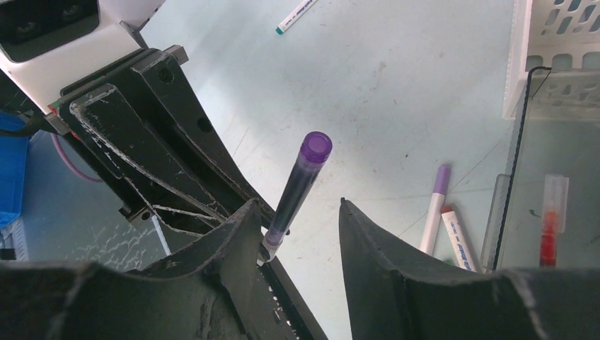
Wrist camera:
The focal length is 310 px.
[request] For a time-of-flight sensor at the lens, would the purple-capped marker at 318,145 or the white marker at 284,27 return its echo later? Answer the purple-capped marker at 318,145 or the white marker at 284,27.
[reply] The white marker.
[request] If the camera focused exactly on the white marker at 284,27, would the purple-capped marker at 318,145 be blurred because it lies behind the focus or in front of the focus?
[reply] In front of the focus.
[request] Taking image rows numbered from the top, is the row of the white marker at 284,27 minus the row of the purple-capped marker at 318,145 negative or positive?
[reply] Negative.
